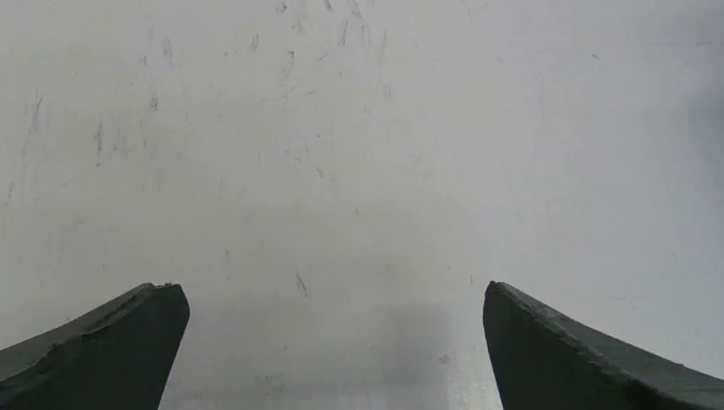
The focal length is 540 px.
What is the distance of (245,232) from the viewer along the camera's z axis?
0.663 ft

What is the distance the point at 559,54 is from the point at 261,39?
12.8 centimetres

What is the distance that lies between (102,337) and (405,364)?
11.6 cm

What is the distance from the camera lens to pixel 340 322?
194 millimetres

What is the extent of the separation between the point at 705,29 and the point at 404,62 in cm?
13.7

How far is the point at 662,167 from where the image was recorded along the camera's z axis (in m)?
0.224

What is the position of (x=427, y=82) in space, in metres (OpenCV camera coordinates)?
(0.027, -0.051, 0.230)

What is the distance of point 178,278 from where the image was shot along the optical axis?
0.194 meters

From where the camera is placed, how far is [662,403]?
0.238 feet

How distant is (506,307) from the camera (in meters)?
0.133

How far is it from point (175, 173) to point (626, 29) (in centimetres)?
20.4

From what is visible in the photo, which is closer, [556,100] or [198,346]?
[198,346]

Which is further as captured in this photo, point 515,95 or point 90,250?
point 515,95

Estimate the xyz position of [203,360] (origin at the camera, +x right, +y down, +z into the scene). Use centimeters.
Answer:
(-5.6, 5.5, 18.5)

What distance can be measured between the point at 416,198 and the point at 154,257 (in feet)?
0.334

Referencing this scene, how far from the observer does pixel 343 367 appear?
0.189 meters

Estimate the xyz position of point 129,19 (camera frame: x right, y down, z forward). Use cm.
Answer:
(-10.1, -8.0, 23.0)

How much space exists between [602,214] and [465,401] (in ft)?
0.301

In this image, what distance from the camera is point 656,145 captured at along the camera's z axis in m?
0.228

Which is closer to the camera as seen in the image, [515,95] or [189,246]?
[189,246]

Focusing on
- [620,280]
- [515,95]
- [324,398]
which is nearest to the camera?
[324,398]

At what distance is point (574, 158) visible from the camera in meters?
0.223

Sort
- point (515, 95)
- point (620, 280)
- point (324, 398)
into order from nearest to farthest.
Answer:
point (324, 398)
point (620, 280)
point (515, 95)
